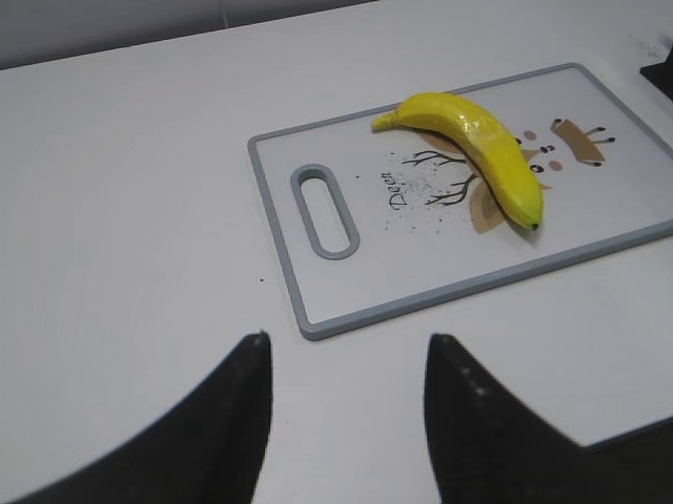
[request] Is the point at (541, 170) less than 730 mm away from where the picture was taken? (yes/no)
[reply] yes
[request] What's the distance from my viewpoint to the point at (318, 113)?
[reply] about 528 mm
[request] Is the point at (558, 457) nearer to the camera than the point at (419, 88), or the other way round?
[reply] the point at (558, 457)
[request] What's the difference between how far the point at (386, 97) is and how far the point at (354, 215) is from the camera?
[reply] about 103 mm
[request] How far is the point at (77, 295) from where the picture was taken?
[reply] about 402 mm
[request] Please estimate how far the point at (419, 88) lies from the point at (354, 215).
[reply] about 190 mm
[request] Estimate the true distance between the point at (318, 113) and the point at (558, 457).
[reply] about 485 mm
